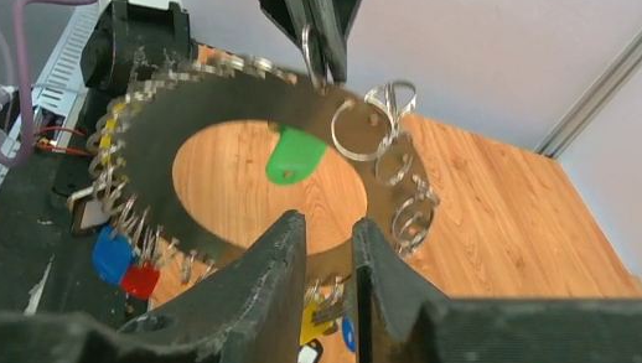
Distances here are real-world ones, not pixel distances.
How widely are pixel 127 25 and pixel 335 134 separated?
32.2cm

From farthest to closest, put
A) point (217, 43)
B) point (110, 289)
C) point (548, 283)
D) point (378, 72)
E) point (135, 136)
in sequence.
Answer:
point (378, 72), point (217, 43), point (548, 283), point (110, 289), point (135, 136)

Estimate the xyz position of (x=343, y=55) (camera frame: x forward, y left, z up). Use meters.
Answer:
(0.192, -0.009, 0.046)

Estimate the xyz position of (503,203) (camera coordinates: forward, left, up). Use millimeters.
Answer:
(787, -275, -33)

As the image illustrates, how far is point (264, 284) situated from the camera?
0.316 ft

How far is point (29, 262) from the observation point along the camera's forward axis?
1.362 ft

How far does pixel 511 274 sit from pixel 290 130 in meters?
0.565

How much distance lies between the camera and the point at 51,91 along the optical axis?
55.2 centimetres

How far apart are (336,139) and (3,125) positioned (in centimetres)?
43.0

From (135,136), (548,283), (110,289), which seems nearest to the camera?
(135,136)

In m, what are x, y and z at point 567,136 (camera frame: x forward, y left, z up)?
(0.990, -0.472, 0.085)

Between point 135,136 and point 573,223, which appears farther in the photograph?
point 573,223

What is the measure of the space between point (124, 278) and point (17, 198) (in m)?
0.322

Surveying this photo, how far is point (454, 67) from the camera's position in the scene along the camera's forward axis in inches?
34.77

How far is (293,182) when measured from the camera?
0.196 meters

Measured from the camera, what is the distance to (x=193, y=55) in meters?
0.487

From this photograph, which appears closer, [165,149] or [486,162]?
[165,149]

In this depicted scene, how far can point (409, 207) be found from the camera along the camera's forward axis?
0.202 meters

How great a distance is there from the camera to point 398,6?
2.621 feet

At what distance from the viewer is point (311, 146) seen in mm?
189

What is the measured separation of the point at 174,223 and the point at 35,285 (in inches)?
11.04

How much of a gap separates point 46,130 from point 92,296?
0.606 ft

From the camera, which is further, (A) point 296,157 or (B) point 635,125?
(B) point 635,125
